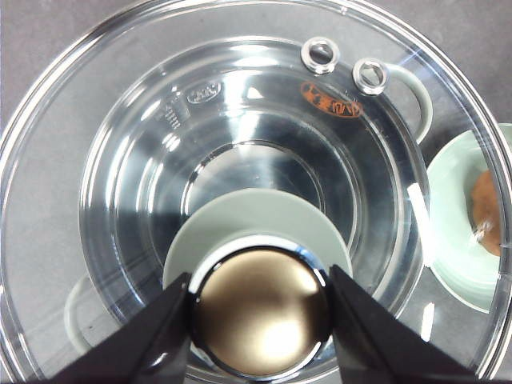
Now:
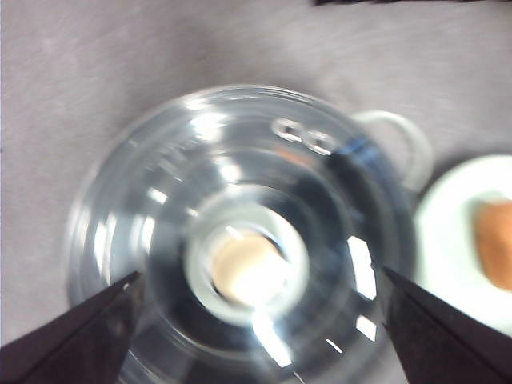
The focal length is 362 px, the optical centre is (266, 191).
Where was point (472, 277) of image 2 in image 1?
[463, 242]
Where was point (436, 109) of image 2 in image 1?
hidden
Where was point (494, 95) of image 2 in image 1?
[487, 67]
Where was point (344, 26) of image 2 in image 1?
out of view
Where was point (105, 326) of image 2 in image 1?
on the gripper
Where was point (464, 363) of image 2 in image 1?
on the gripper
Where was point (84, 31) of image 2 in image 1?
out of view
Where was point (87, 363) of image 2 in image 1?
on the gripper
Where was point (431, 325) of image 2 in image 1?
on the gripper
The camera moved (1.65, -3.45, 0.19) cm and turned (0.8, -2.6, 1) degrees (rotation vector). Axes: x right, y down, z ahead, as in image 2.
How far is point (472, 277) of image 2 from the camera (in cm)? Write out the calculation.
In image 1: (463, 242)
Lens distortion: small
Corrected for the turn = (463, 242) rotated by (-0.8, 2.6, -1) degrees = (486, 245)
Parallax in y = 245 - 277 = -32 px
Pixels from centre = 245 - 191 = 54 px
Depth = (focal length × move down - pixels from centre × move ahead) / parallax = (362 × (-3.45) - 54 × 0.19) / (-32) = (-1248.9 - 10.26) / (-32) = -1259.16 / (-32) = 39.3 cm
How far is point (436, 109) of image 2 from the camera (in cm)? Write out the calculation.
In image 1: hidden, so can't triangulate
Depth by eye ≈ 41.5 cm
